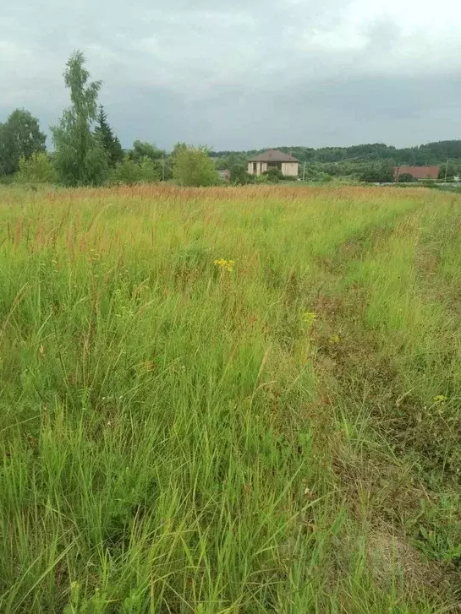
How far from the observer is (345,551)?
1381 mm

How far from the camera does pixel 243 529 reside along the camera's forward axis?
133cm

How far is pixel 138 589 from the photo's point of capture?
1.07 metres

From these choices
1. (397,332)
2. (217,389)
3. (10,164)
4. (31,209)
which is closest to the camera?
(217,389)

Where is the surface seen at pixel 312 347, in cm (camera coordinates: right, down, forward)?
(60, 30, 287)

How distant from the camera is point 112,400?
1.88 meters

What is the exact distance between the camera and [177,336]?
2.46 metres

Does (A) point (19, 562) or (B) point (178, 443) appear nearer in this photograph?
(A) point (19, 562)

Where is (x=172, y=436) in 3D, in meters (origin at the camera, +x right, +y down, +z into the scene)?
(-0.25, 0.55, 1.69)

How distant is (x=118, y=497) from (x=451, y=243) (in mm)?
7755

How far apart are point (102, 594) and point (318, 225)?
706 centimetres

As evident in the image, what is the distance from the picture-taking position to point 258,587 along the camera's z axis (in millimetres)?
1216

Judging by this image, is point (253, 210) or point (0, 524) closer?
point (0, 524)

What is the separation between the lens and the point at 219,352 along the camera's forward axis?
2347mm

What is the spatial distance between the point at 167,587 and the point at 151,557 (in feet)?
0.34

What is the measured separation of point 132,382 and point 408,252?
5144 millimetres

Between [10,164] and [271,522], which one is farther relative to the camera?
[10,164]

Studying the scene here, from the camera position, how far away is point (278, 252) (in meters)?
5.12

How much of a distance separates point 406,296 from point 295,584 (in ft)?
10.9

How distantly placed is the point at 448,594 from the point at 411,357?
1.79 metres

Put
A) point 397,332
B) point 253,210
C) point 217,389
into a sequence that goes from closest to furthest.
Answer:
point 217,389
point 397,332
point 253,210

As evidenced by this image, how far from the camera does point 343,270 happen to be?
531 cm

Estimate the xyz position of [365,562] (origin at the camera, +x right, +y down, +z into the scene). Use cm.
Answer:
(46, 88, 135)
